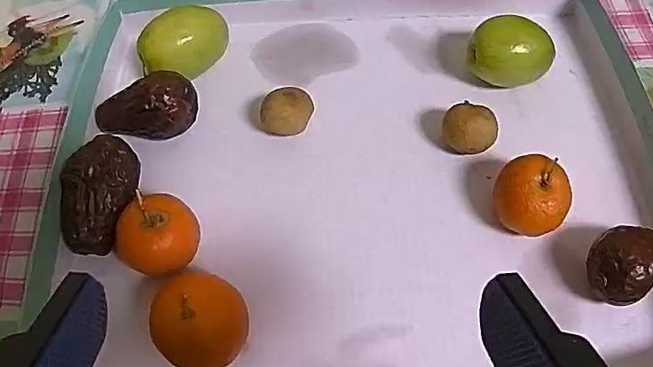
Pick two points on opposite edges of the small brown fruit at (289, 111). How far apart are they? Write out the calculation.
True size ≈ 2.6 cm
Opposite edges: (259, 111), (313, 111)
Size in the image = 313 - 259 = 54 px
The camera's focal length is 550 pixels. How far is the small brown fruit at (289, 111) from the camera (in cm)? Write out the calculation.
Distance = focal length · true size / size in the image = 550 · 2.6 / 54 = 26.5 cm
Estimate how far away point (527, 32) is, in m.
0.260
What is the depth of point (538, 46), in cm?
25.9
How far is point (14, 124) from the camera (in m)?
0.301
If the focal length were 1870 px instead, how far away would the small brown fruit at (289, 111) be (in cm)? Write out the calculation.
Distance = focal length · true size / size in the image = 1870 · 2.6 / 54 = 90.0 cm
